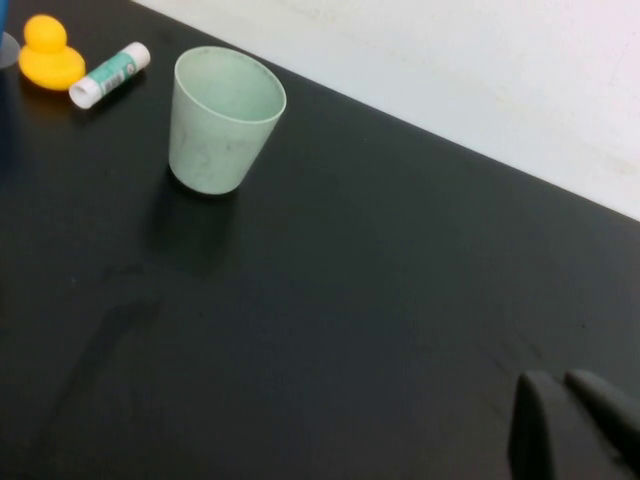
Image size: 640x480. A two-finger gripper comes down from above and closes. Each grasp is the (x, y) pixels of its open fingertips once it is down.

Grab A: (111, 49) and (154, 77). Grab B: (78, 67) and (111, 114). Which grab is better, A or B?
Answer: A

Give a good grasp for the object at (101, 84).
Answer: [[95, 64], [131, 89]]

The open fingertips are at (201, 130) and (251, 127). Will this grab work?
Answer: No

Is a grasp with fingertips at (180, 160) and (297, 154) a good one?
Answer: No

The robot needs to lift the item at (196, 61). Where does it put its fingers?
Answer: [[160, 94], [280, 138]]

